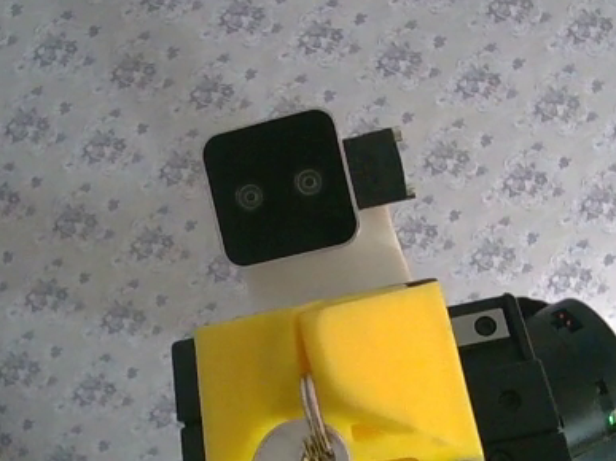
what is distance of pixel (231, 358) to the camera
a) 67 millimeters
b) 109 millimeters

b

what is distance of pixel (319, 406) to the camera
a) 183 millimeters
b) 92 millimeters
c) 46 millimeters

b

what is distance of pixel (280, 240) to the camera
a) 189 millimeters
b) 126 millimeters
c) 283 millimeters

a

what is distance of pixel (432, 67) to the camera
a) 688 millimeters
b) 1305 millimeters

a

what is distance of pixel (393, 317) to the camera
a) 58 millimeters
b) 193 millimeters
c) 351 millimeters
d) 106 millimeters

d

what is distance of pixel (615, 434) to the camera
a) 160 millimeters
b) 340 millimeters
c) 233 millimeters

c

